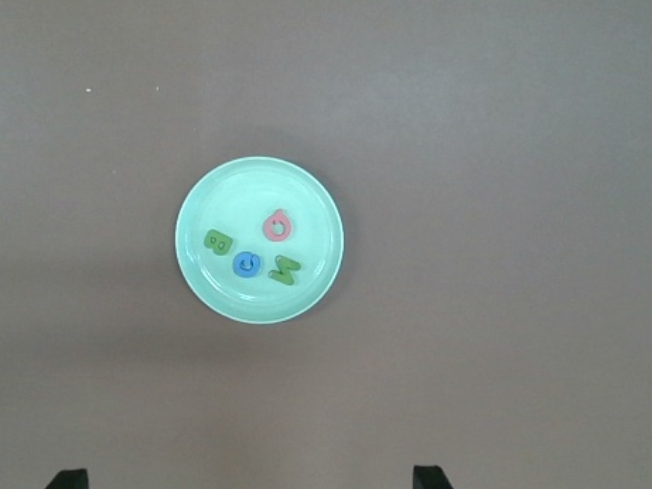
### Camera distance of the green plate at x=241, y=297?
About 0.666 m

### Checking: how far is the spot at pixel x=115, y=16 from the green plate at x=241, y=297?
About 0.357 m

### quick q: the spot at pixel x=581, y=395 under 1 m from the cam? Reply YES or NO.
YES

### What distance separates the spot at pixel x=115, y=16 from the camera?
About 0.624 m

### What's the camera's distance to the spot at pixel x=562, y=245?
About 0.679 m

